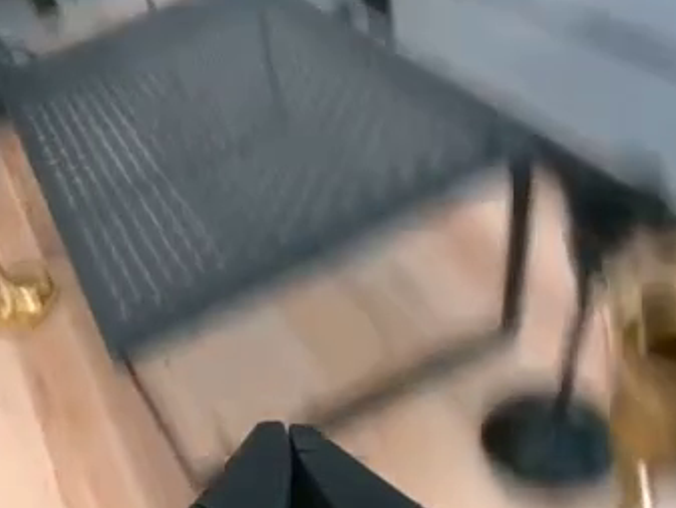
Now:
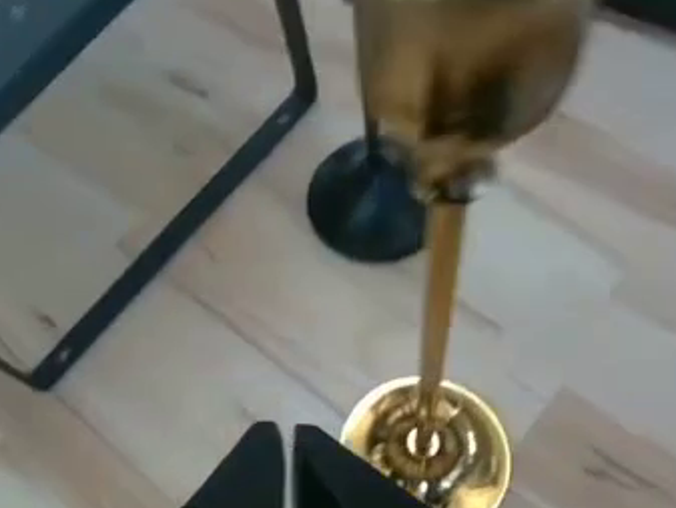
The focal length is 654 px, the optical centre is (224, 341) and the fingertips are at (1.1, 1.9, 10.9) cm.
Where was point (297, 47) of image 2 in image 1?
[512, 295]
